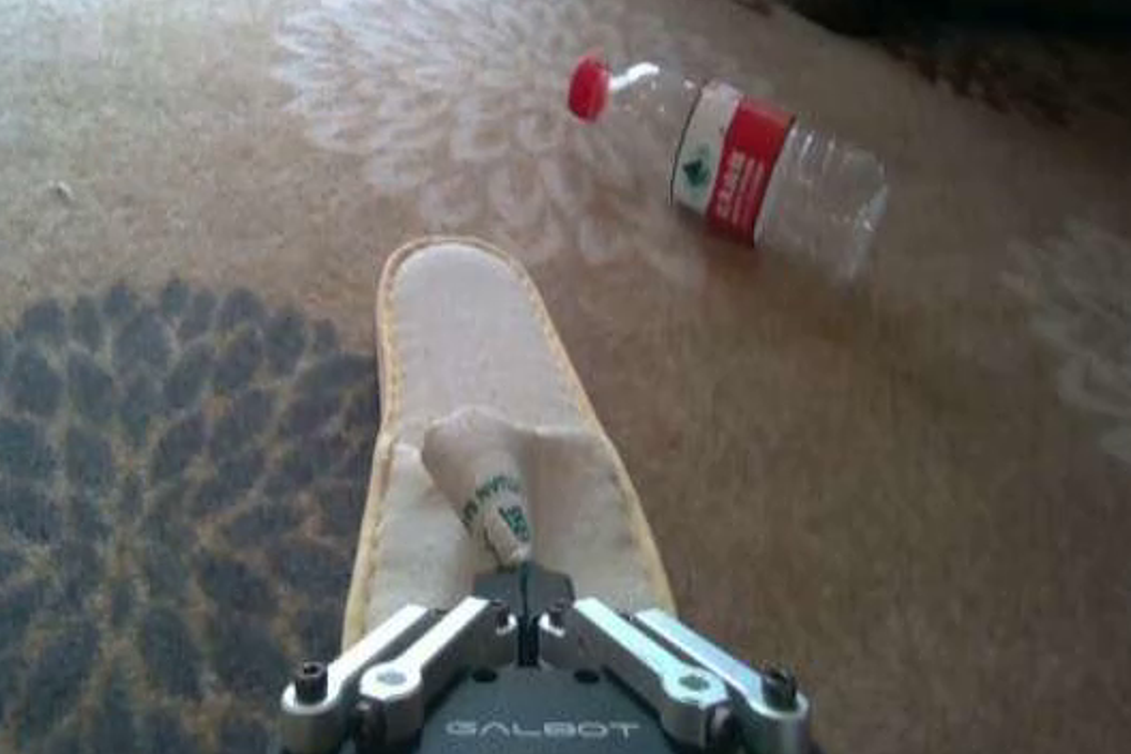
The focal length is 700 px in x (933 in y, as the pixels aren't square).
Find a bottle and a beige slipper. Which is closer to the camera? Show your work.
Bottle: at (778, 185), depth: about 40.1 cm
Beige slipper: at (478, 367), depth: about 30.0 cm
Comparison: 30.0 < 40.1
Answer: beige slipper
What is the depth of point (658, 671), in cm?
12.9
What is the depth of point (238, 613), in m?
0.235
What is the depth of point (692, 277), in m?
0.408
